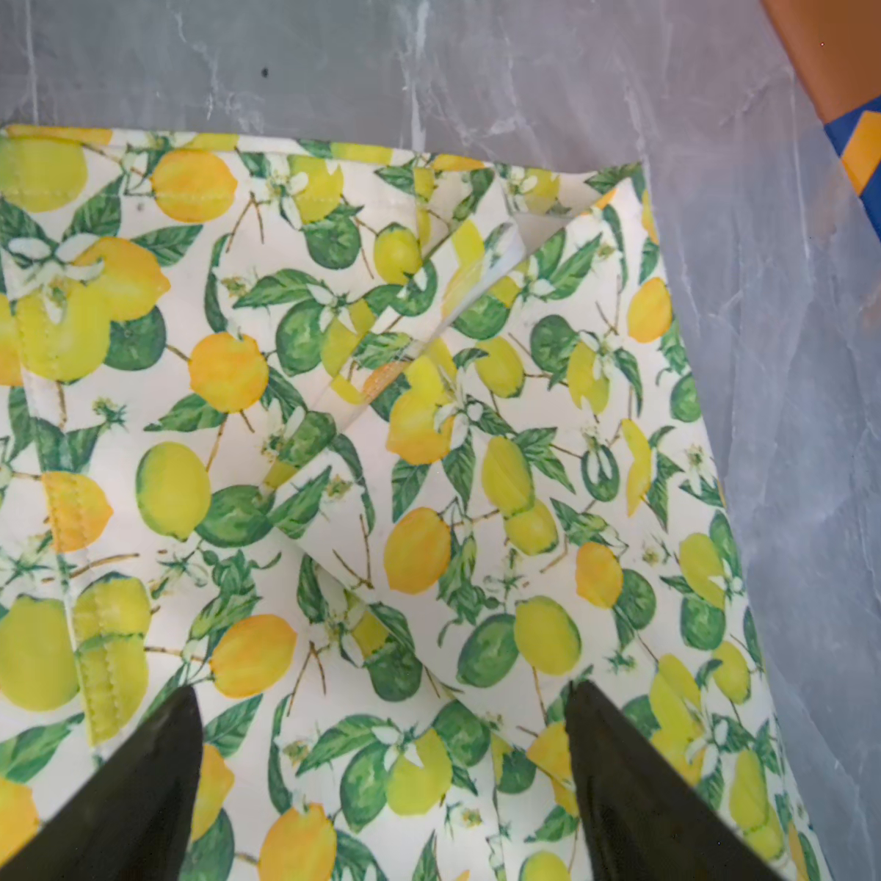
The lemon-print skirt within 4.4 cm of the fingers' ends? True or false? False
